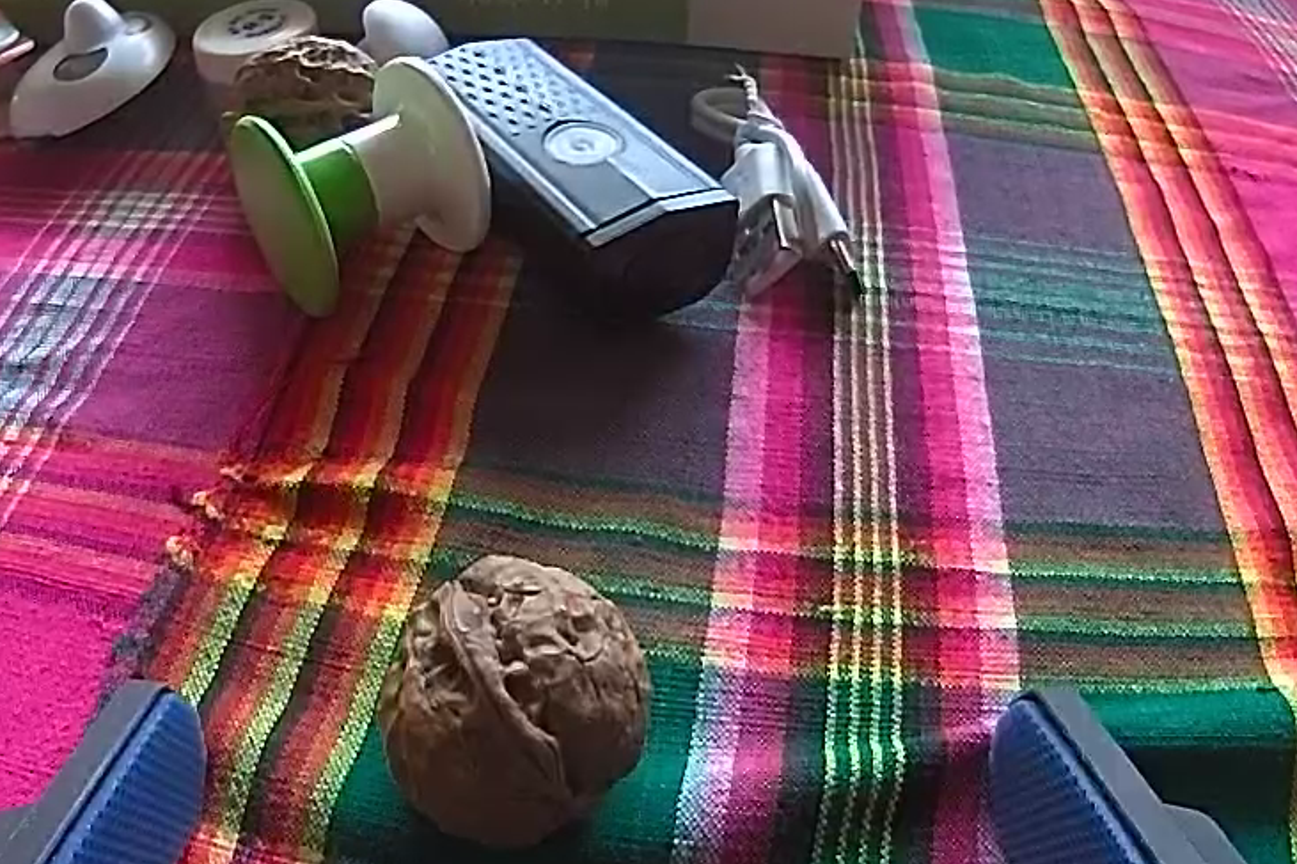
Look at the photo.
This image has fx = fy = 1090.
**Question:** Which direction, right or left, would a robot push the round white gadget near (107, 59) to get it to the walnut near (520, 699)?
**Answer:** right

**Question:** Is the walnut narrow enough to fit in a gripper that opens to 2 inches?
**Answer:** yes

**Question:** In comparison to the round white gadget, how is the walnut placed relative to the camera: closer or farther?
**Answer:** closer

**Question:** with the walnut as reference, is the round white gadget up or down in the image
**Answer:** up

